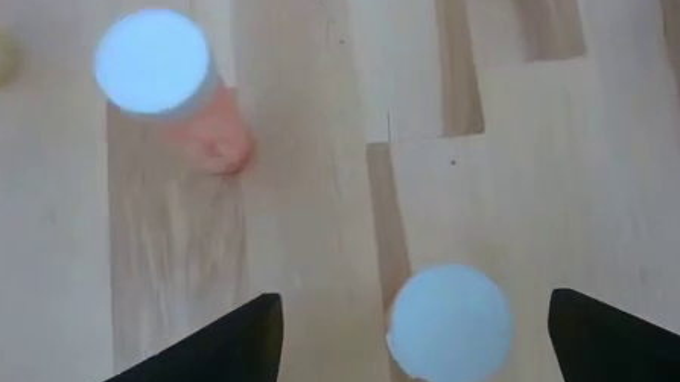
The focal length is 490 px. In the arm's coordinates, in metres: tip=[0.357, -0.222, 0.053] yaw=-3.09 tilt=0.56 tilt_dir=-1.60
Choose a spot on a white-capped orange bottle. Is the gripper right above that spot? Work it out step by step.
White-capped orange bottle: pixel (451, 326)
Spot straight below the gripper: (413, 313)
Error right in the picture ≈ 0.007 m
Error up in the picture ≈ -0.002 m
Picture right, in the arm's axes = (cos(yaw), sin(yaw)) = (cos(-3.09), sin(-3.09)) = (-0.999, -0.052)
Picture up, in the arm's axes = (-sin(yaw), cos(yaw)) = (0.052, -0.999)
Move = error right × picture right + error up × picture up = 0.007 × (-0.999, -0.052) + (-0.002) × (0.052, -0.999) = (-0.007, 0.002) m
Goal = tip + move = (0.357, -0.222) + (-0.007, 0.002) = (0.350, -0.220) m
Length of the move = √((-0.007)² + 0.002²) = 0.007 m
Lined up (within 0.02 m)? 0.007 < 0.02, so yes
